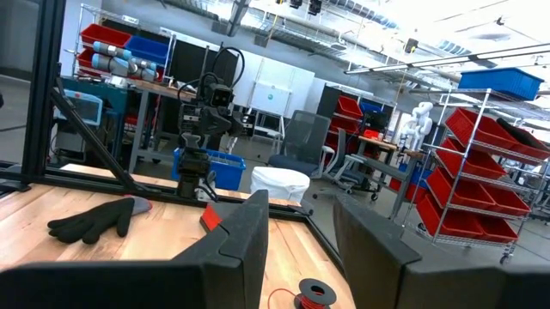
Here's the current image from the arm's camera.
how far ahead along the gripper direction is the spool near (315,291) 27.7 centimetres
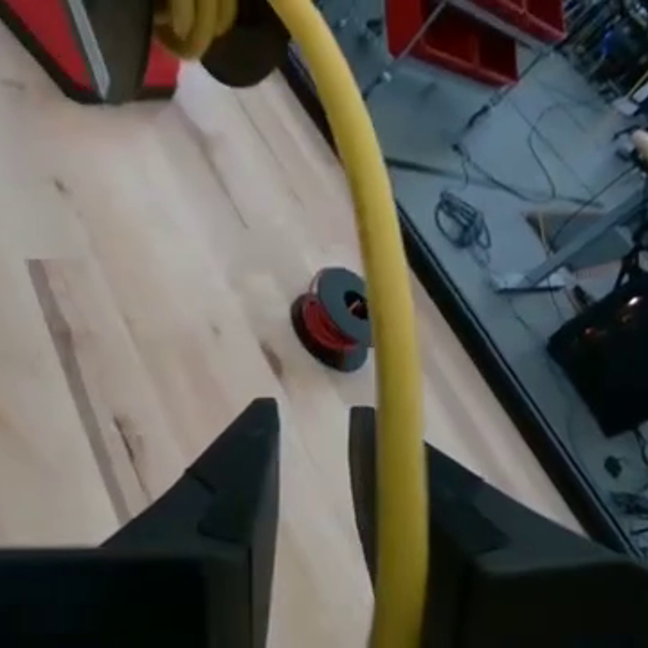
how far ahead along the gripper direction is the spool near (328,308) 26.9 centimetres
